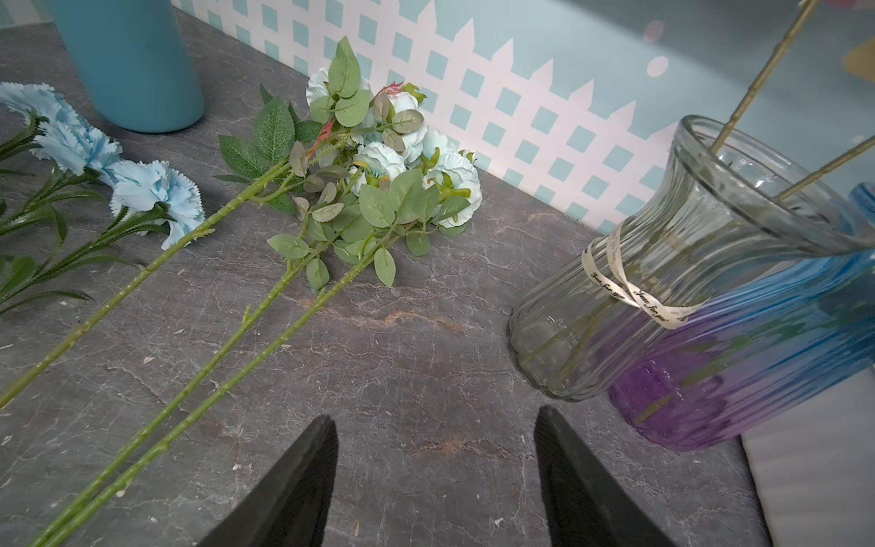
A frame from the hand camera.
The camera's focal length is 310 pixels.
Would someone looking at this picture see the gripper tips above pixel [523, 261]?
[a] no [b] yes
a
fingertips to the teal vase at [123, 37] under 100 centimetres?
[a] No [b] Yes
b
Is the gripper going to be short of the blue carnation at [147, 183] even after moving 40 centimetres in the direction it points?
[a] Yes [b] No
b
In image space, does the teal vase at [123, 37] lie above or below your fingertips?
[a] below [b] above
b
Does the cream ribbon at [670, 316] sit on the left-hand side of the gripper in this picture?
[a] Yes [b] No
b
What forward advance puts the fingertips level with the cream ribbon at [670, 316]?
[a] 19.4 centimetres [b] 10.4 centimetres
b
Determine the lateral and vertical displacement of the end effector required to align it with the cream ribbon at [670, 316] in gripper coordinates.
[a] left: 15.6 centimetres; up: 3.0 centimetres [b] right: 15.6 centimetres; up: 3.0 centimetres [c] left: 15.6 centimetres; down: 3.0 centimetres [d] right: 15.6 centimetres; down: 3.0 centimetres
d
